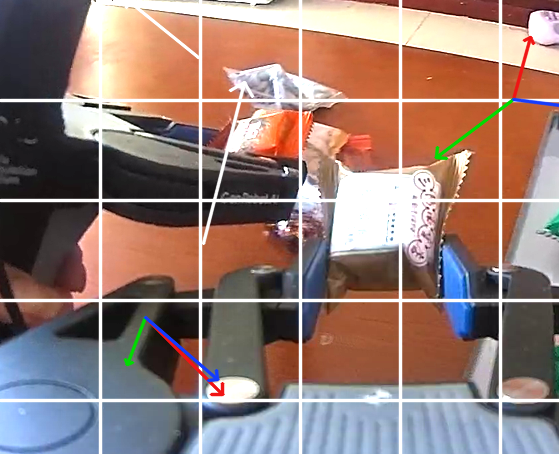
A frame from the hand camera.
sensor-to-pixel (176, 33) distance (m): 0.618
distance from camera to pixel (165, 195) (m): 0.167
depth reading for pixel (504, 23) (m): 1.673
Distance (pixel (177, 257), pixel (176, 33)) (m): 0.408
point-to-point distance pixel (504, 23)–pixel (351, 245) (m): 1.941
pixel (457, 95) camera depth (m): 0.434
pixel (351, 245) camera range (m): 0.124
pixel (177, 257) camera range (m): 0.324
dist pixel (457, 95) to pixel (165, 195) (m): 0.357
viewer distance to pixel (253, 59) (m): 0.530
